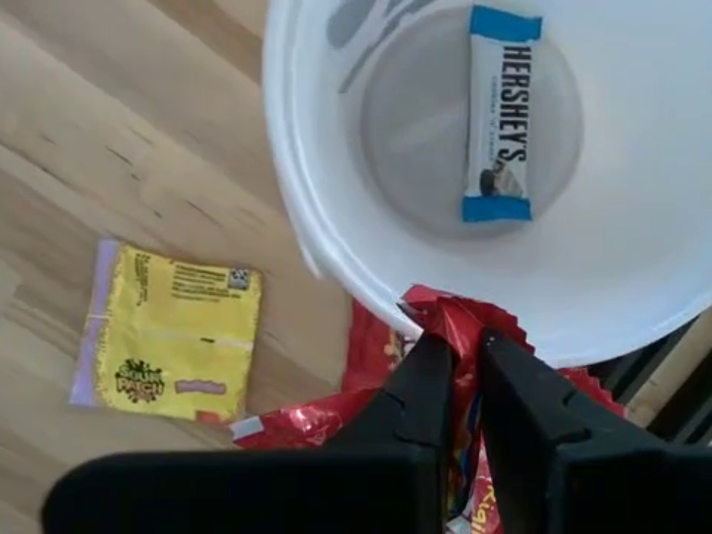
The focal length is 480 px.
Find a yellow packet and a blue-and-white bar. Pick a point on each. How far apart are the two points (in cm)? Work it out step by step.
Yellow packet: at (171, 334), depth ≈ 22.9 cm
Blue-and-white bar: at (502, 116), depth ≈ 22.4 cm
Gap across the image ≈ 18.7 cm
Depth gap = 22.9 − 22.4 = 0.5 cm
Straight-line distance = √(gap across the image² + depth gap²) = √(18.7² + 0.5²) = 18.7 cm
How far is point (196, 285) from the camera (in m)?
0.226
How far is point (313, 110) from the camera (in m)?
0.127
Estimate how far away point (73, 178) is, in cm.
22.0
